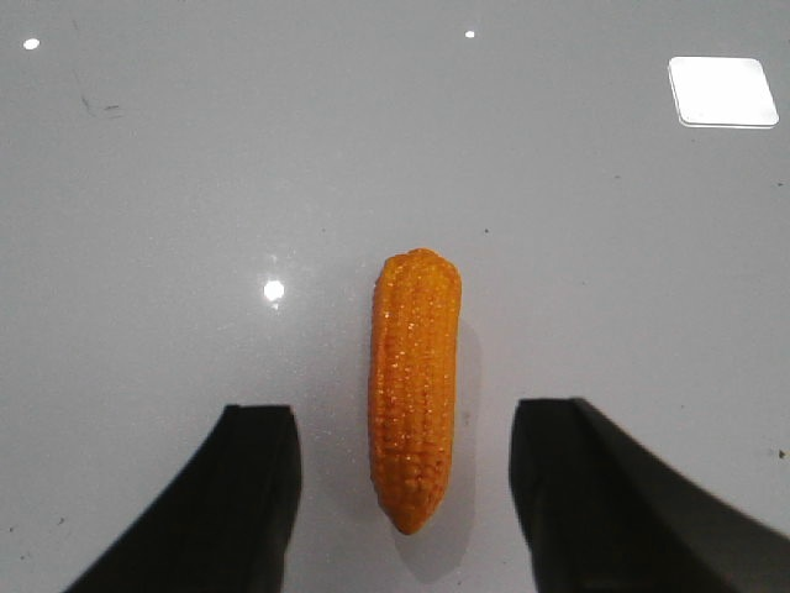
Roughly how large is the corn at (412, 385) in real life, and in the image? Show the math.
Real size ≈ 13.4 cm
Edge pixels: (405, 532), (419, 249)
Size in pixels = √((419 − 405)² + (532 − 249)²) = 283 px
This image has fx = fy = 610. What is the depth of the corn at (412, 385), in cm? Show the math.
Depth = focal length × real size / size in pixels = 610 × 13.4 / 283 = 28.9 cm
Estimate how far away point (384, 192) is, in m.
0.38
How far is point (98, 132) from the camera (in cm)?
41.8
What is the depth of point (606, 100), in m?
0.42
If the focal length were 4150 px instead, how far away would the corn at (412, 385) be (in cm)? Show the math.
Depth = focal length × real size / size in pixels = 4150 × 13.4 / 283 = 196.5 cm
